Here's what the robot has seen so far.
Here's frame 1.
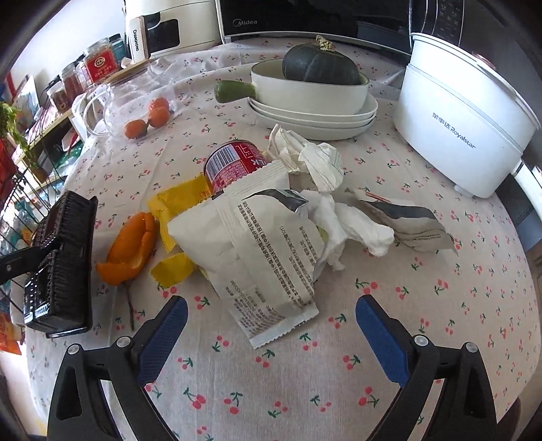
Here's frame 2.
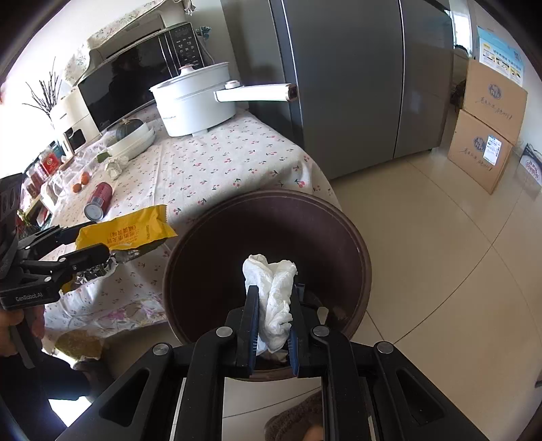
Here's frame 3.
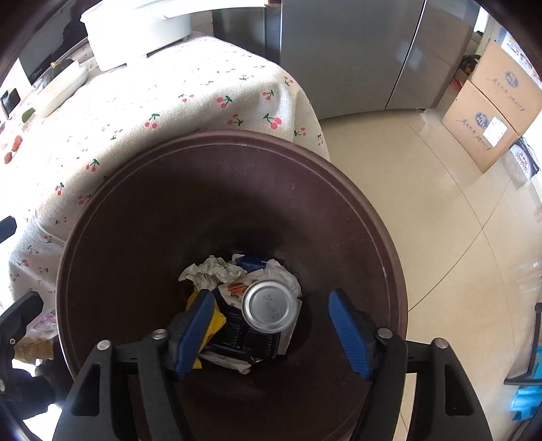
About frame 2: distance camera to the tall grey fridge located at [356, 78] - 16.3 inches
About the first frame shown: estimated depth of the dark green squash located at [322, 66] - 6.6 inches
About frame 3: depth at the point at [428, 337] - 13.6 inches
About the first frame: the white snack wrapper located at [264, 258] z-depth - 4.5 inches
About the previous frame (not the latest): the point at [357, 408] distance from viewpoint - 1.6 inches
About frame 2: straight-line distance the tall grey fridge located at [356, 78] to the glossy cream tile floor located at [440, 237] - 21.5 inches
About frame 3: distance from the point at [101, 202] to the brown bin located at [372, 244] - 8.2 inches
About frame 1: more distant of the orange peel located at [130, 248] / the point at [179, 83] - The point at [179, 83]
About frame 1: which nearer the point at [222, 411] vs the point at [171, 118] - The point at [222, 411]
